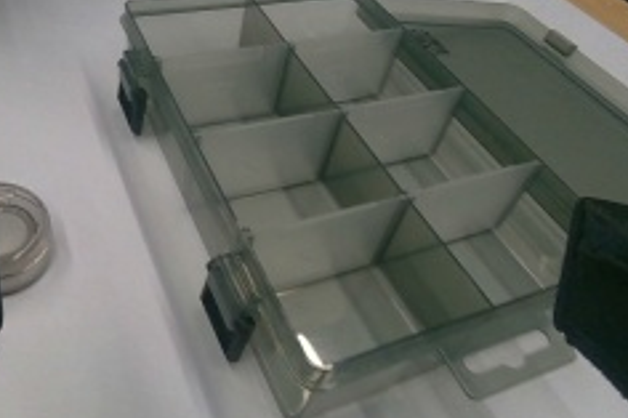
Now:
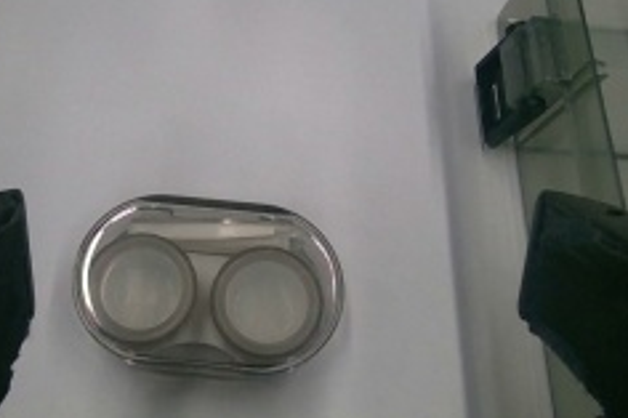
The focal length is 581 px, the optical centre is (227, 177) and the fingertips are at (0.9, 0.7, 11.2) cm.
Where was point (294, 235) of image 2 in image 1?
[8, 196]
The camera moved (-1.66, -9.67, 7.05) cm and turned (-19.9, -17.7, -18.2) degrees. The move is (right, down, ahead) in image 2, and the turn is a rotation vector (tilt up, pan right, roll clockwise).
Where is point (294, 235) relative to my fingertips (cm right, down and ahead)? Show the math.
Match in image 1: (8, 196)
Lens distortion: small
Without the rotation = (8, 196) rotated by (19.9, 17.7, 18.2) degrees = (226, -48)
Disparity in y = -48 − 235 = -283 px
Pixels from centre = -48 − 177 = -225 px
Depth = (focal length × move down − pixels from centre × move ahead) ÷ disparity = (581 × (-9.67) − (-225) × 7.05) ÷ (-283) = (-5618.27 − (-1586.25)) ÷ (-283) = -4032.02 ÷ (-283) = 14.2 cm
Right of the camera = (x − centre x) × depth ÷ focal length = (294 − 227) × 14.2 ÷ 581 = 1.6 cm
Down from the camera = (y − centre y) × depth ÷ focal length = (235 − 177) × 14.2 ÷ 581 = 1.4 cm
Offset = (right, down, depth) − fingertips = (1.6, 1.4, 14.2) − (0.9, 0.7, 11.2) = (0.7, 0.7, 3.0) cm
Between the fingers? no
